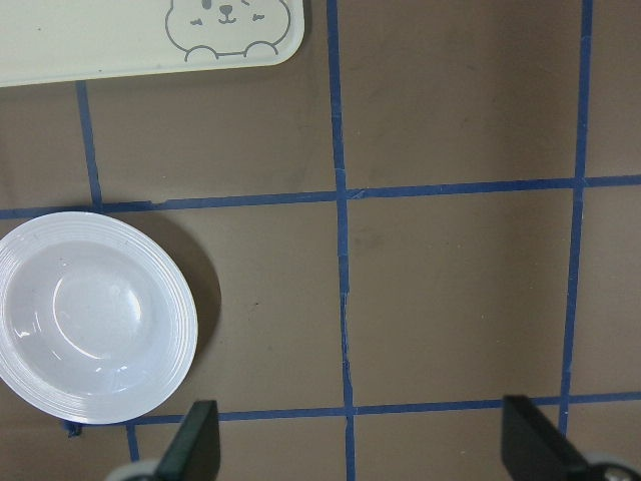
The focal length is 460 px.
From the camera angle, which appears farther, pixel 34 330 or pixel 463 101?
pixel 34 330

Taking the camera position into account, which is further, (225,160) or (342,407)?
(342,407)

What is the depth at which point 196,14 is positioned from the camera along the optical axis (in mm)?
426

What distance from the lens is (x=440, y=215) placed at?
1.535 feet

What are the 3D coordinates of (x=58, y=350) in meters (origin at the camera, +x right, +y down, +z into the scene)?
(-0.280, 0.118, 0.483)

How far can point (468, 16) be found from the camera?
42.9 cm

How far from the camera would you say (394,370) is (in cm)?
50.2

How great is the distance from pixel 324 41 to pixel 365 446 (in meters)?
0.430

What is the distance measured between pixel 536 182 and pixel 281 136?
0.257 meters

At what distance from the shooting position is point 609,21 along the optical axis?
429 mm

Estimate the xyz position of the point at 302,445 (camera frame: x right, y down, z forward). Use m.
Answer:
(-0.027, 0.234, 0.520)

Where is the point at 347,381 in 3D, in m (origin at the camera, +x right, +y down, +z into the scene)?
(0.022, 0.157, 0.504)

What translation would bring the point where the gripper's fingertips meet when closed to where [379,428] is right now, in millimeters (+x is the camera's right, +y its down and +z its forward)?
(48, 153, 356)

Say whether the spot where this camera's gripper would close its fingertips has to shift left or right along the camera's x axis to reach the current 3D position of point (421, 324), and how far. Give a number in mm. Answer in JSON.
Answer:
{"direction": "right", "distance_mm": 90}

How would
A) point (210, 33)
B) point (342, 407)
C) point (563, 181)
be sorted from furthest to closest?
point (342, 407), point (563, 181), point (210, 33)

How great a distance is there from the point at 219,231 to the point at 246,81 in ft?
0.491

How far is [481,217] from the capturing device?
46.8 centimetres

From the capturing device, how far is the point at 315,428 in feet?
1.693

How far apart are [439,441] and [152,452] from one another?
32.4 centimetres

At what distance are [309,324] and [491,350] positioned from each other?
7.75 inches

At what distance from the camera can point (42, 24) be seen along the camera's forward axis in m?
0.429

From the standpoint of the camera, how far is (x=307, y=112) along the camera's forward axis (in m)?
0.447

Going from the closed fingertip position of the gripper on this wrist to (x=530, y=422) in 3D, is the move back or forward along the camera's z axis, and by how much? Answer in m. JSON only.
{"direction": "back", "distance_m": 0.032}

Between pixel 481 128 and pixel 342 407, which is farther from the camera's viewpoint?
pixel 342 407

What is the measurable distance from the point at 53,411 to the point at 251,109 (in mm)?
370

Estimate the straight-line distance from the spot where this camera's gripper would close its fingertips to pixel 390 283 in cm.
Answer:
32.8

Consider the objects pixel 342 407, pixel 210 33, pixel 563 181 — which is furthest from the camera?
pixel 342 407
